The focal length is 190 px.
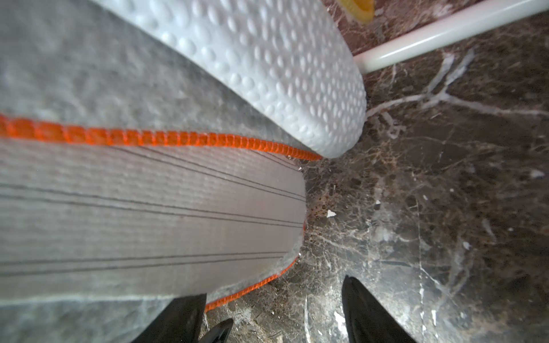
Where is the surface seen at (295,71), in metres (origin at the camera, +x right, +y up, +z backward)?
(0.008, 0.035, -0.069)

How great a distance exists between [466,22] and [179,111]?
0.475ft

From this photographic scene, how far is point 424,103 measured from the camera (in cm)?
12.6

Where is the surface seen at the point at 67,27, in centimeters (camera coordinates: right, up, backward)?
(-4.6, 3.1, -4.3)

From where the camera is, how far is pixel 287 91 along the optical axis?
6.9 cm

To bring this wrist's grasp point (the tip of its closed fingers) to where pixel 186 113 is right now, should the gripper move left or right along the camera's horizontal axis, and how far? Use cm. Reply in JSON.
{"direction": "left", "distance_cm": 2.8}

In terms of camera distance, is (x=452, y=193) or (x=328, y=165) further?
(x=328, y=165)

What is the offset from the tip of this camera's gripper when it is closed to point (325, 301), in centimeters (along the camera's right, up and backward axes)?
(4.6, -5.1, -7.1)

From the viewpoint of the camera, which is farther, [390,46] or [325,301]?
[325,301]

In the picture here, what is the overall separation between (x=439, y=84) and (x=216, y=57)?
0.141m

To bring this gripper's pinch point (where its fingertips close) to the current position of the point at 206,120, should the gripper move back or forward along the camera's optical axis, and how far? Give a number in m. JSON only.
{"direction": "back", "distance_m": 0.029}

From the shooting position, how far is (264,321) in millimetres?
214

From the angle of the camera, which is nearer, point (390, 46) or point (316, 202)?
point (390, 46)

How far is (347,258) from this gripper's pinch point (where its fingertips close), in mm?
86

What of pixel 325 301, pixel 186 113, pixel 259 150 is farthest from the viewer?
pixel 325 301

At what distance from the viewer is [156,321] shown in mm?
65

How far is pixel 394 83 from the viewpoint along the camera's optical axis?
0.454 feet

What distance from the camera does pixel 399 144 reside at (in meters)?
0.135

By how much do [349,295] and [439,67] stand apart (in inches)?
5.51

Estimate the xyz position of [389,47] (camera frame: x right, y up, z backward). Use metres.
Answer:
(0.074, 0.075, -0.120)

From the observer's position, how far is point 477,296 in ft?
0.348

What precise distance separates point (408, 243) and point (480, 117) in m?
0.081

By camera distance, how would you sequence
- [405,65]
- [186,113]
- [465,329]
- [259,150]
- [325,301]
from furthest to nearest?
[325,301] → [405,65] → [465,329] → [259,150] → [186,113]

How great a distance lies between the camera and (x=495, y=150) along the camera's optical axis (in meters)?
0.104

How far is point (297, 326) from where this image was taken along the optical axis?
184 millimetres

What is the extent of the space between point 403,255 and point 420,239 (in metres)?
0.015

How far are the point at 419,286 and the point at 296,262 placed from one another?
0.097m
